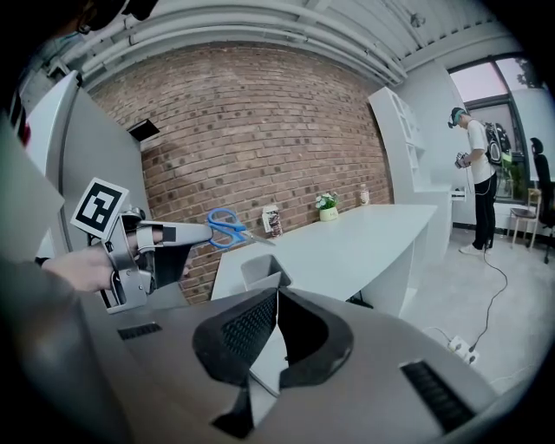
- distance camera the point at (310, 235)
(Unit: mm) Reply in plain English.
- In camera coordinates, the point at (310, 235) has a depth of 656 mm.
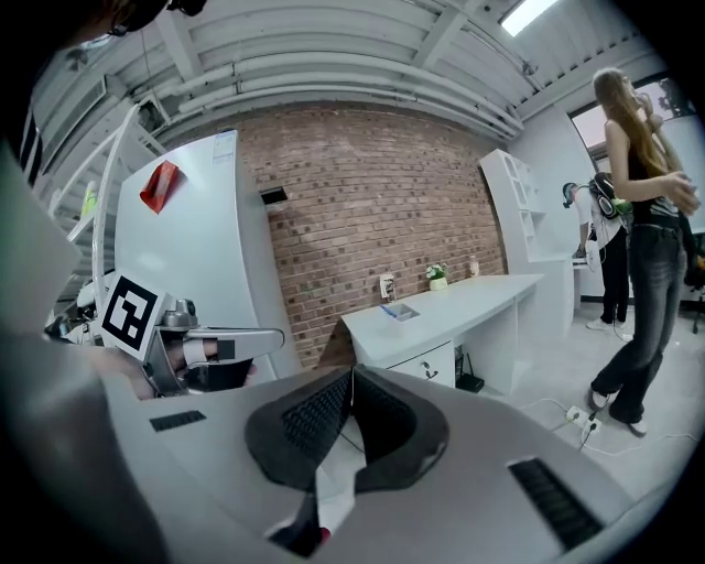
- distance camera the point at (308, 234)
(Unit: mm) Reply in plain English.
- In camera coordinates, the point at (308, 234) has a depth of 986 mm.
